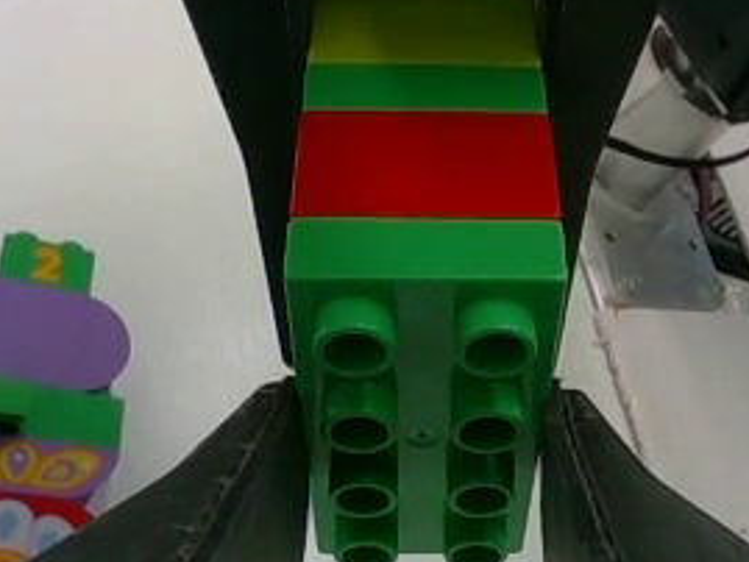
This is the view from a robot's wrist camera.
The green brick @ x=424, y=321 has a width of 1.2 inches.
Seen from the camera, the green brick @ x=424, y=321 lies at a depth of 5.0 inches.
